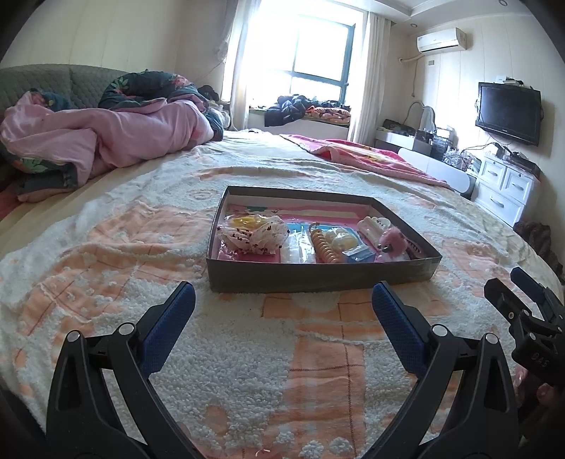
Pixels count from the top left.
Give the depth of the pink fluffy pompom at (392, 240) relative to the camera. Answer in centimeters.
25.5cm

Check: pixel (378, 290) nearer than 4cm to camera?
nope

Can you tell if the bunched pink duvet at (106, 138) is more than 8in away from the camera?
yep

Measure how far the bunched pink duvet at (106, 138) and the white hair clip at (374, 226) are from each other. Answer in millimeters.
763mm

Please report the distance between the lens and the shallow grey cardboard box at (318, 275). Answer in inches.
8.3in

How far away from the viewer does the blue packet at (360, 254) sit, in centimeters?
24.1cm

